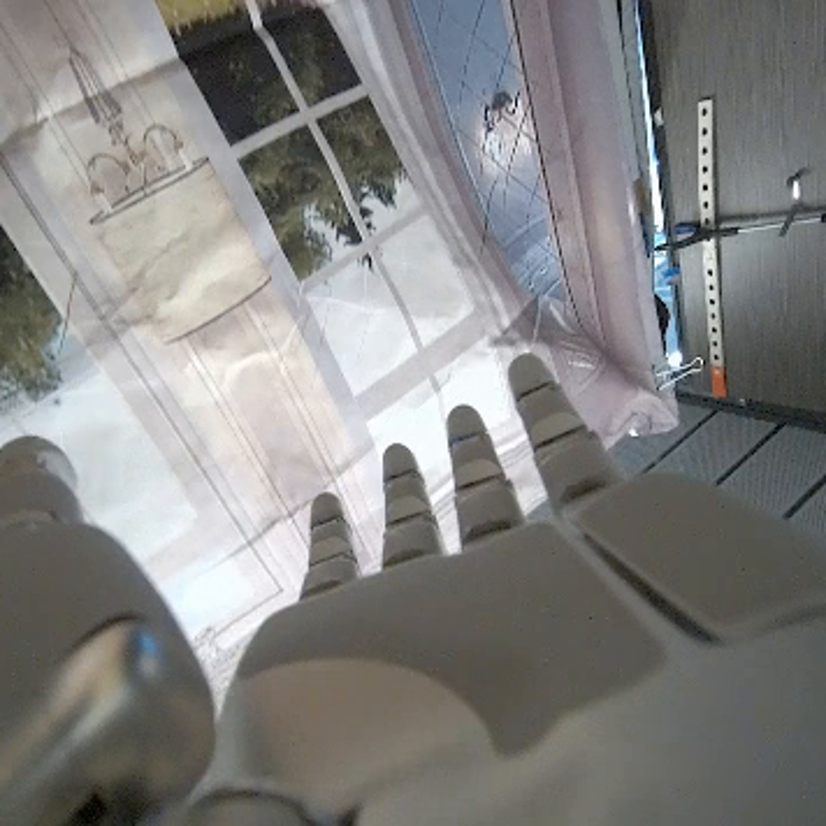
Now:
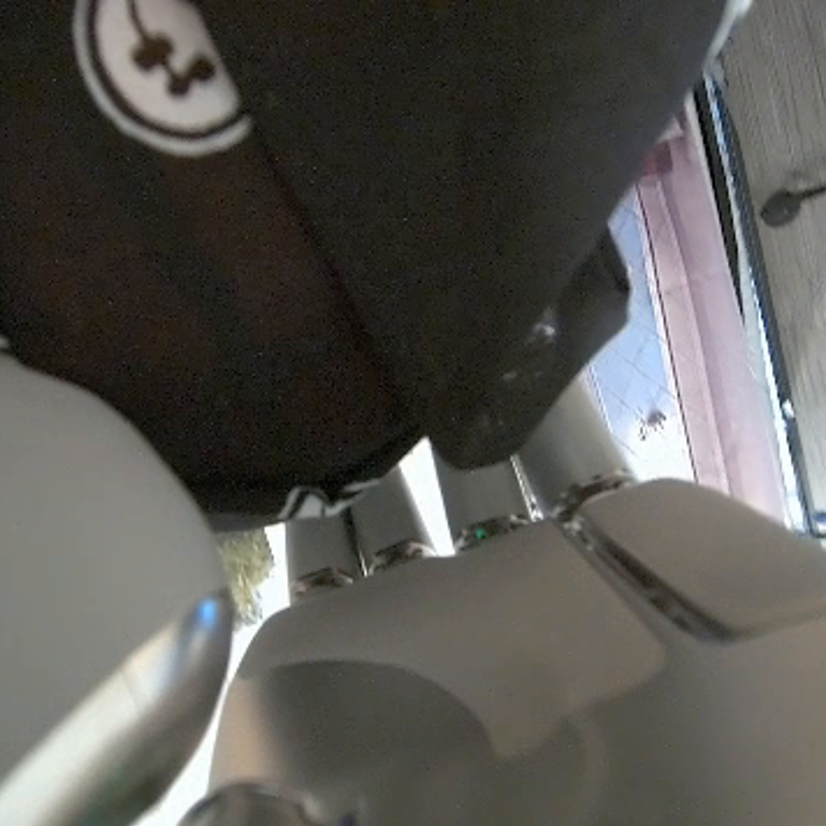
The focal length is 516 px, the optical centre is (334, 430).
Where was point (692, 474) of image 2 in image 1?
[541, 167]
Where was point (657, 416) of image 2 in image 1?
[503, 99]
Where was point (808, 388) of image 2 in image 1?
[677, 86]
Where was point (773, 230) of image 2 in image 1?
out of view
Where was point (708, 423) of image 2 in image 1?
[554, 98]
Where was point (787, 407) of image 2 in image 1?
[657, 114]
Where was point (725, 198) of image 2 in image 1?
out of view
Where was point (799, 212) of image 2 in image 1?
out of view
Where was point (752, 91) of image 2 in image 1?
out of view
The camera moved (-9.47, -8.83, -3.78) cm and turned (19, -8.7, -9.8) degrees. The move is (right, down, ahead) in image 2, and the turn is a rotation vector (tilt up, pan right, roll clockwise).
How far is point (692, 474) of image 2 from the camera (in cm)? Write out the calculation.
In image 1: (541, 167)
Lens distortion: small, but non-square pixels can throw off triangulation
Depth: about 69.8 cm
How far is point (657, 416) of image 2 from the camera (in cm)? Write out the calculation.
In image 1: (503, 99)
Lens distortion: small, but non-square pixels can throw off triangulation
Depth: about 69.5 cm
